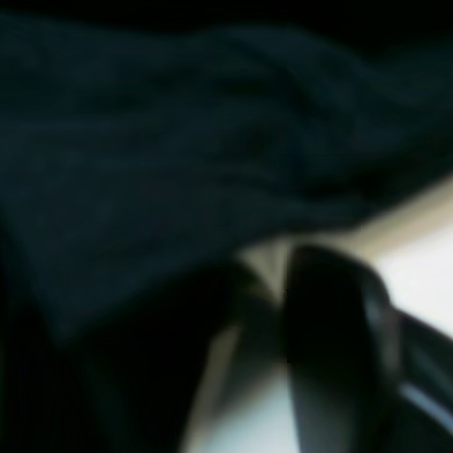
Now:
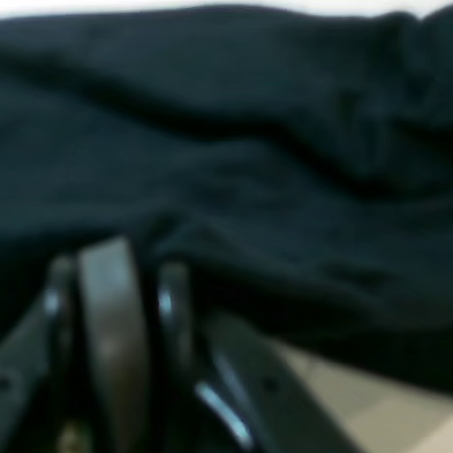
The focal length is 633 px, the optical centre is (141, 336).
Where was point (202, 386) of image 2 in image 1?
on the gripper
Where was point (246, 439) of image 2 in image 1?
on the gripper
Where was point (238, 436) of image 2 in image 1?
on the gripper
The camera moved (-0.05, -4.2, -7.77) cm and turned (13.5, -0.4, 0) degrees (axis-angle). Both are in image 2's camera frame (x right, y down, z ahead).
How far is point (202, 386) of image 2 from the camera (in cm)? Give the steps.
In image 1: it moves with the camera, so can't triangulate
Depth by eye ≈ 9.1 cm
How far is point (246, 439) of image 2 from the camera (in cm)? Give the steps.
In image 1: it moves with the camera, so can't triangulate
Depth by eye ≈ 7.6 cm
